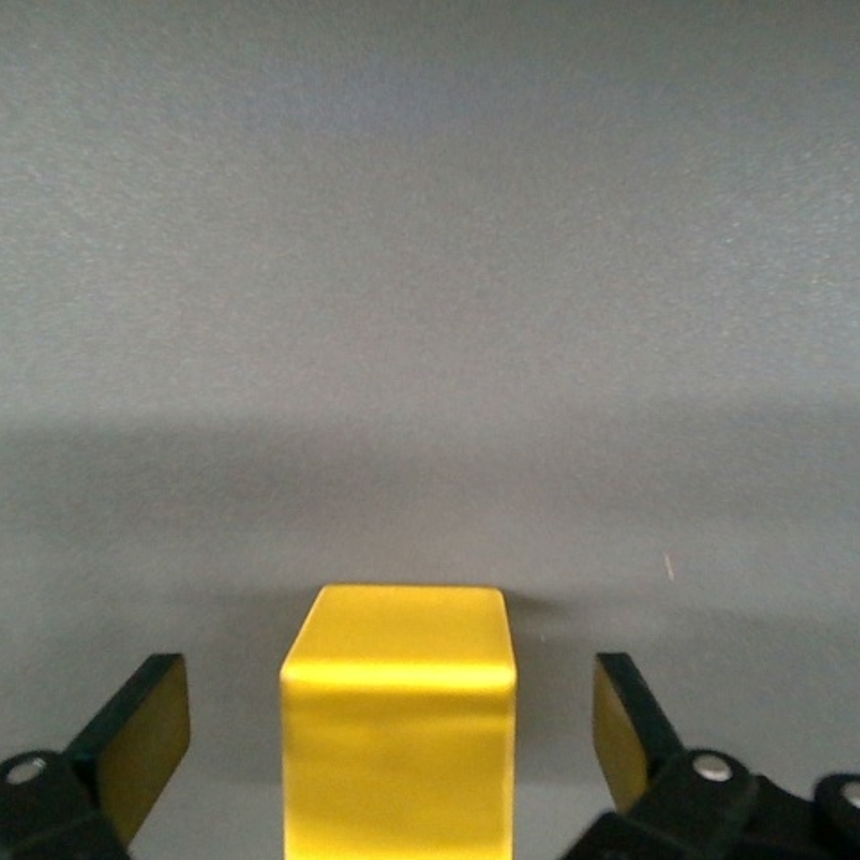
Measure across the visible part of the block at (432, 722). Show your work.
Real span ~ 4.9 cm
Endpoints: (282, 722), (515, 722)
Apparent span = 515 - 282 = 233 px
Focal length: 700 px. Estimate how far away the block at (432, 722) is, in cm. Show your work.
Depth = focal length * real span / apparent span = 700 * 4.9 / 233 = 14.7 cm
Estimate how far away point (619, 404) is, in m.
0.180
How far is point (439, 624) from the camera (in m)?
0.166
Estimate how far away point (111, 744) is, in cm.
11.7
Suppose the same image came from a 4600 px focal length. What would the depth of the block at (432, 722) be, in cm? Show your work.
Depth = focal length * real span / apparent span = 4600 * 4.9 / 233 = 96.7 cm
